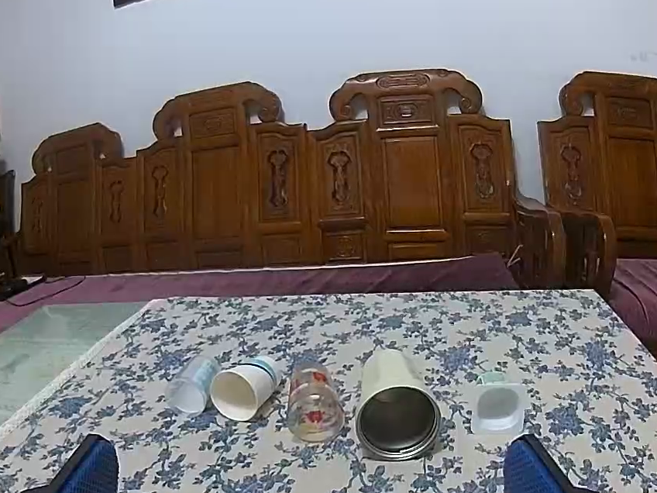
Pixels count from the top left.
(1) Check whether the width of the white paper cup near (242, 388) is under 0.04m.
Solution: No.
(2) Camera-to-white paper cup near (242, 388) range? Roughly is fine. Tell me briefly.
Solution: Roughly 0.59m.
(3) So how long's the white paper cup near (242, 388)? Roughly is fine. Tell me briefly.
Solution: That's around 0.10m.
